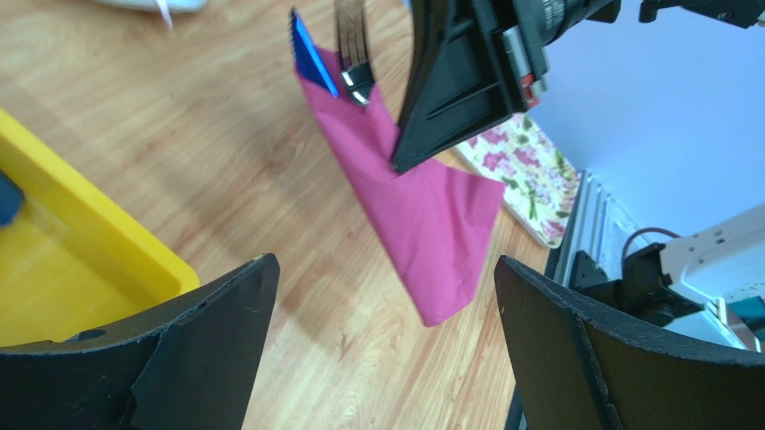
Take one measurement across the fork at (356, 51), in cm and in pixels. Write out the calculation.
Real span ≈ 1.7 cm
Edges: (338, 54), (367, 50)
Span in pixels = √((367 - 338)² + (54 - 50)²) = 29 px
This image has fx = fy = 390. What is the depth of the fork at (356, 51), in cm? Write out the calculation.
Depth = focal length × real span / span in pixels = 390 × 1.7 / 29 = 22.9 cm
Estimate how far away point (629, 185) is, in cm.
73.4
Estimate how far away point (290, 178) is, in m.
0.39
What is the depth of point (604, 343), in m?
0.08
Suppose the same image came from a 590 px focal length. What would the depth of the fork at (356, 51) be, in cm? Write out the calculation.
Depth = focal length × real span / span in pixels = 590 × 1.7 / 29 = 34.6 cm
